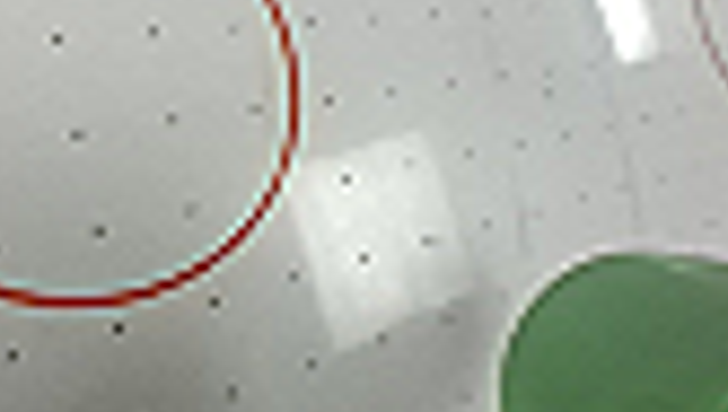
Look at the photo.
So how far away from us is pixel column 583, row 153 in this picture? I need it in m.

~0.323 metres

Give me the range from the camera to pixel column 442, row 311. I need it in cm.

~27.6 centimetres

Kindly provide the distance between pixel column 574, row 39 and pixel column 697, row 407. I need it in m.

~0.253 metres

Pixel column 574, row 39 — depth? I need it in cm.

~33.0 centimetres

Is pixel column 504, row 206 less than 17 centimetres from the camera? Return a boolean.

false

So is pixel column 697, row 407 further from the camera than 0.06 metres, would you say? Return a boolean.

true

